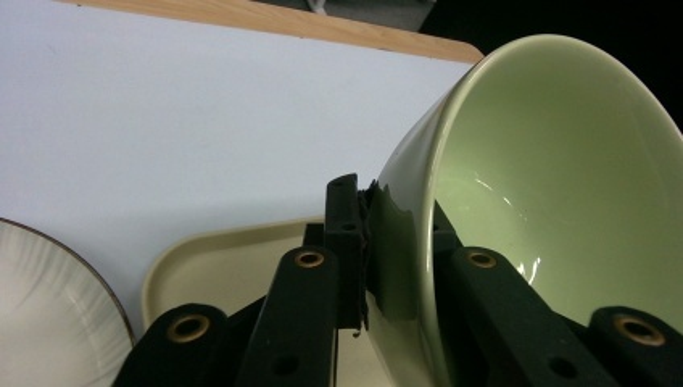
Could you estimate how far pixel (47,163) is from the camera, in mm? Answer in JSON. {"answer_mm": 199}
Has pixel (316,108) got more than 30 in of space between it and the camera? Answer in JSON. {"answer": false}
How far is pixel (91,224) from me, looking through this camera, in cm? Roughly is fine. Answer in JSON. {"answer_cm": 19}
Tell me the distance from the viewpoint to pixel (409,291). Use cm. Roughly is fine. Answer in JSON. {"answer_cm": 7}
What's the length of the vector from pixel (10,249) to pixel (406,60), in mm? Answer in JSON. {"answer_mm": 433}
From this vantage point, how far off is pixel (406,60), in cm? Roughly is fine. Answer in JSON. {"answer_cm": 46}
